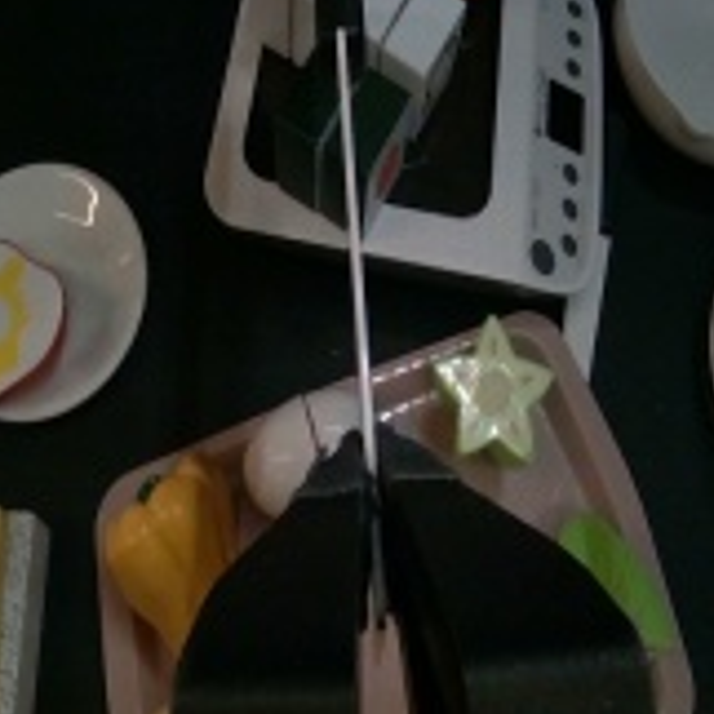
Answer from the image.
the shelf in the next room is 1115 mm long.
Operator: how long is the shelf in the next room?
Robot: the shelf in the next room is 1115 mm long.
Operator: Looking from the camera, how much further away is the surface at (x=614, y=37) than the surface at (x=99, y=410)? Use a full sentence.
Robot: Depth-wise, the surface at (x=614, y=37) exceeds the surface at (x=99, y=410) by 6.2 cm.
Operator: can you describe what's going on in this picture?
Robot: a dark gripper is holding a thin blade-like object, seen edge-on, over a pinkish tray of what look like toy foods. beyond it there's a white frame-like object with round buttons and a green and white box in it. a pale plate with a white and yellow piece sits off to the left.
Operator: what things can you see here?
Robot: pinkish tray, star-shaped slice, yellow-orange pepper, pale round piece, green piece, plate, white frame with buttons, green and white box, gripper, thin blade
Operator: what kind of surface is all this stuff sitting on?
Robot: it's all on a very dark, almost black surface.
